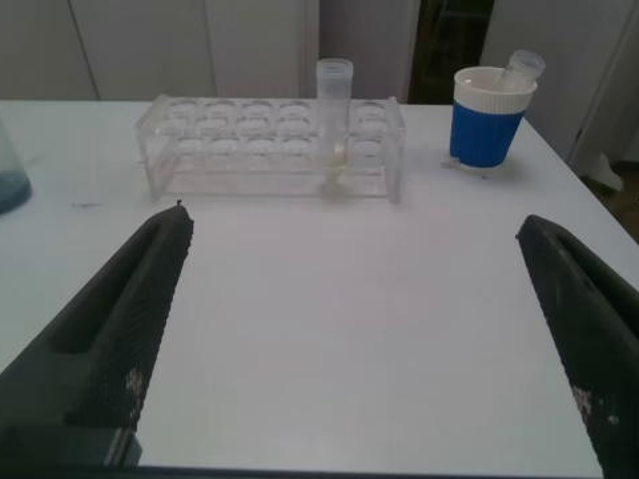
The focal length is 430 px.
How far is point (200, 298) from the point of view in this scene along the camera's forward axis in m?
0.315

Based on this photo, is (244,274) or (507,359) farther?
(244,274)

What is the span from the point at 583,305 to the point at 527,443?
0.180 m

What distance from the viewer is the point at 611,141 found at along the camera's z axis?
5.511 feet

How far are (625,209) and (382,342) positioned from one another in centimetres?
166.9

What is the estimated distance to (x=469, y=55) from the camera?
259.2 cm

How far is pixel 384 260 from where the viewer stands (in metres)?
0.348

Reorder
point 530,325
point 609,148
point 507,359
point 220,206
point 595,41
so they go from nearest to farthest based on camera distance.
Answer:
point 507,359 < point 530,325 < point 220,206 < point 595,41 < point 609,148

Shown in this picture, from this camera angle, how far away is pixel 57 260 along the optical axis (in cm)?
34.7

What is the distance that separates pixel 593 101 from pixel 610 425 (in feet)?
5.489

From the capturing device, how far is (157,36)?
4.215 feet

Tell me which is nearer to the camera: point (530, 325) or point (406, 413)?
point (406, 413)

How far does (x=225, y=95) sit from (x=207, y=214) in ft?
3.495

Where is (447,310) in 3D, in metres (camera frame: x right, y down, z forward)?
(0.091, 0.051, 0.306)

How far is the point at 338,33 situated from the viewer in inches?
46.98

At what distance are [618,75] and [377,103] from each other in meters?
1.401

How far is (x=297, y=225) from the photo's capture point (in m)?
0.383

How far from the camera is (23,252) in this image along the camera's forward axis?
0.354 m

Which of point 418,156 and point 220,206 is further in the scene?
point 418,156

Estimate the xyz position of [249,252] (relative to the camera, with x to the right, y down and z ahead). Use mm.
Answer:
(-57, 10, 355)

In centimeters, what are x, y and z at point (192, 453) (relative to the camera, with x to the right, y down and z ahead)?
(-6.8, 11.4, 22.8)

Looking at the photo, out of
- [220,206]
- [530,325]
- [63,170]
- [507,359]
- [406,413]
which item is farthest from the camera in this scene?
[63,170]

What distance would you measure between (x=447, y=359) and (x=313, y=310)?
0.313ft
